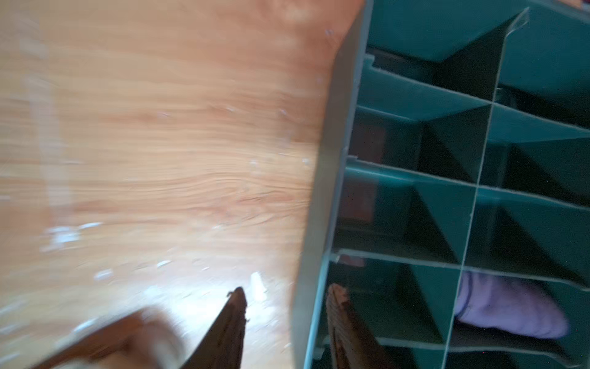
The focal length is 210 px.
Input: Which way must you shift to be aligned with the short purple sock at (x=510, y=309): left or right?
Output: right
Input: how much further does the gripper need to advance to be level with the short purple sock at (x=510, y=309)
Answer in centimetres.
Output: 4.3
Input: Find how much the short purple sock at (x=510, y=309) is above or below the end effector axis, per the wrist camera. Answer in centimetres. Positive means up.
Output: -7.9
